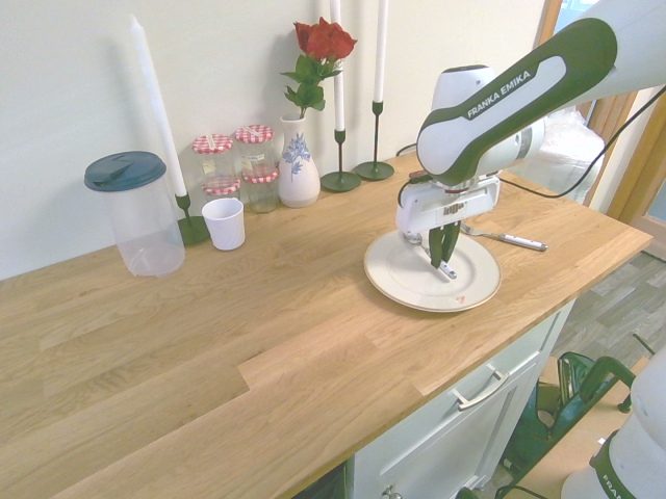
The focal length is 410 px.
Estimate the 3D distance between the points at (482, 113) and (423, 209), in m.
0.238
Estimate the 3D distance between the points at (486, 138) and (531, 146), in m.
0.118
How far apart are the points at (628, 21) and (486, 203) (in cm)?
39.9
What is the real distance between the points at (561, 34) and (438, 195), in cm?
31.8
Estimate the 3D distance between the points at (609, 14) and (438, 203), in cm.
35.8
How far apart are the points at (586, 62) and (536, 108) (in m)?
0.056
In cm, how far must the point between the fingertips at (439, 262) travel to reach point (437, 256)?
3.0
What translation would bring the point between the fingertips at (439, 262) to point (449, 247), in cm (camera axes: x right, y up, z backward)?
1.0, 2.8, 2.6
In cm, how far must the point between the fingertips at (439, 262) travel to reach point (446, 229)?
7.3
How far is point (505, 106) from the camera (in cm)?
42.9
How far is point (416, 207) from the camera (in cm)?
66.3
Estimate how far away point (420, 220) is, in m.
0.681
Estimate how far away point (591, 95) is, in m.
0.384
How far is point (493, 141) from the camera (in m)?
0.457
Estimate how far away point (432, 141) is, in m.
0.511
